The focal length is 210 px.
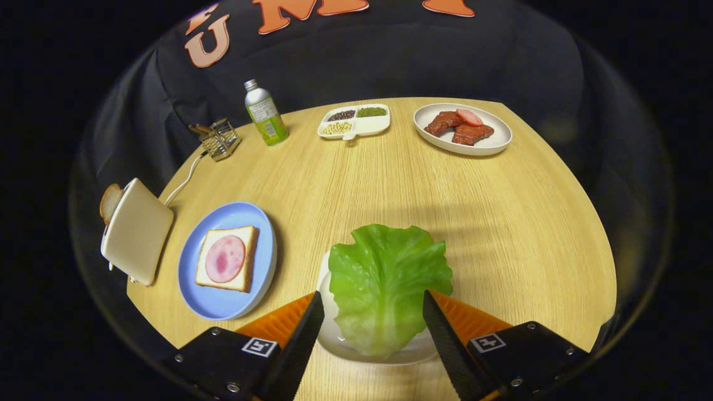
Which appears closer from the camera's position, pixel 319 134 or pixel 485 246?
pixel 485 246

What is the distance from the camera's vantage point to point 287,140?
48.6 cm

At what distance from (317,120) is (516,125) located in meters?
0.55

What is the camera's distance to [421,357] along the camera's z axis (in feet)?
0.44

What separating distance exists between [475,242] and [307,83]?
28.70 inches

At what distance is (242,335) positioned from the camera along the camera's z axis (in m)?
0.07

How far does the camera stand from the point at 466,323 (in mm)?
81

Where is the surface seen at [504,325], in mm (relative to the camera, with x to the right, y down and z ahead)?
(78, 76, 68)

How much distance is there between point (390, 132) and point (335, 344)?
434mm

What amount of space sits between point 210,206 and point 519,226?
1.878 feet

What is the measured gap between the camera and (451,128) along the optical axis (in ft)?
1.22

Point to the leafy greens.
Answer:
(386, 283)

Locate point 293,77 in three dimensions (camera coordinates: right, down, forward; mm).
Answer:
(-229, -500, 583)

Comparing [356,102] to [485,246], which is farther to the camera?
[356,102]

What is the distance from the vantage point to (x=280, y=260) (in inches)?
10.06

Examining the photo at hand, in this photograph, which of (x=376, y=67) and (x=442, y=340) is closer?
(x=442, y=340)

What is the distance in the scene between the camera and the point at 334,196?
1.042 feet

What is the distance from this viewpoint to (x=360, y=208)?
0.958 feet
